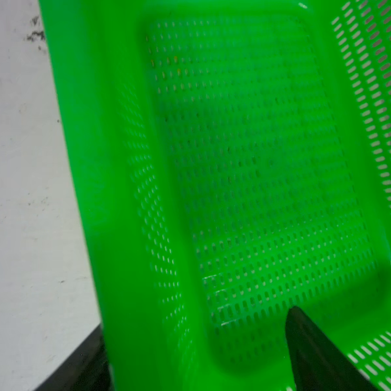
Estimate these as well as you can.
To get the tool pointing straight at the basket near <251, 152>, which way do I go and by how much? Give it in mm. right by 40 and up by 32
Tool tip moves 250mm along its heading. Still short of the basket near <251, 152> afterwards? no
